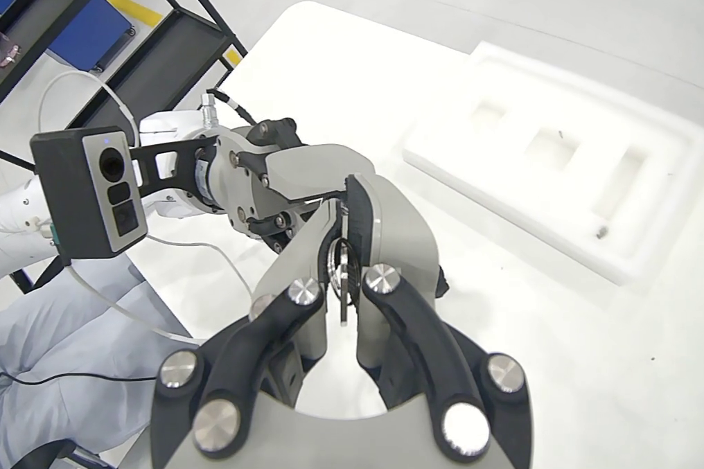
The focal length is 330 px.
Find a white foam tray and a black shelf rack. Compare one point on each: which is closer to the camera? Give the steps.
White foam tray: at (600, 172), depth ~ 38.0 cm
Black shelf rack: at (187, 43), depth ~ 108.9 cm
Comparison: 38.0 < 108.9
Answer: white foam tray
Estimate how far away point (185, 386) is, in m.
0.065
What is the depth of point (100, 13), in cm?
169.1
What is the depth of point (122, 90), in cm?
109.4
